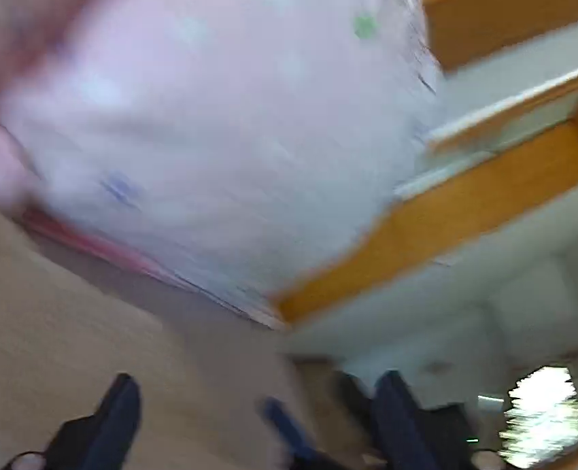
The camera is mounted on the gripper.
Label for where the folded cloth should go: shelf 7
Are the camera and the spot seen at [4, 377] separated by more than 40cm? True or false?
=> False
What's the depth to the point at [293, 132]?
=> Somewhere near 33.6cm.
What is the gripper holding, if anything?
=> The gripper does not appear to be holding anything.
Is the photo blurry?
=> Yes, the photo is blurry.
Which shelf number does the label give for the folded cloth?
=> Shelf 7
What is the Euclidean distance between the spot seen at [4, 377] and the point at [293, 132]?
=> Approximately 27.2cm.
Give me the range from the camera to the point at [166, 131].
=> 27.4cm, roughly.
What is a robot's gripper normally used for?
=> Grasping and moving objects
